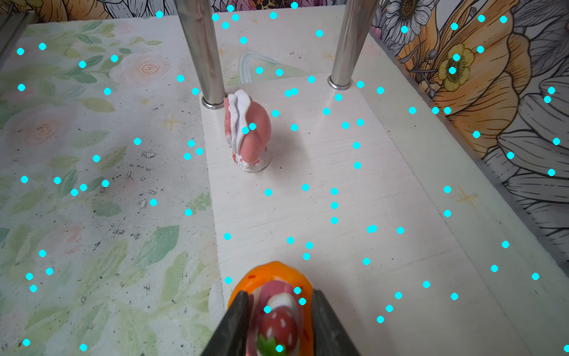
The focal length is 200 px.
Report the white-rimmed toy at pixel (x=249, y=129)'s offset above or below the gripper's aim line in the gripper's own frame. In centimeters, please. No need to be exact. 6 centimeters up
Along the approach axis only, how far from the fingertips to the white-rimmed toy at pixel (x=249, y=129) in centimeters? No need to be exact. approximately 9 centimeters
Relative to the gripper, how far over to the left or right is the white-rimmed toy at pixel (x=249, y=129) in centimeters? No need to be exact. 2 centimeters to the left
